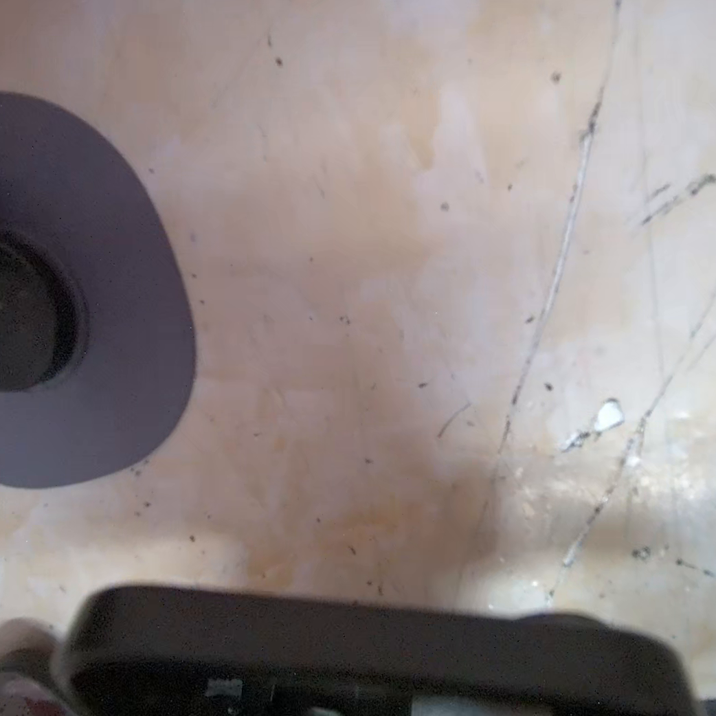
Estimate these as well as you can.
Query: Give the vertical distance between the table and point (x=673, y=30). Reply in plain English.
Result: It's 0.0 centimetres up.
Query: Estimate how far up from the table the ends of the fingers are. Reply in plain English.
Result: I'd estimate 3.0 centimetres.
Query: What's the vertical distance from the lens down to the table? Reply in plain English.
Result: The camera is at 10.5 centimetres.
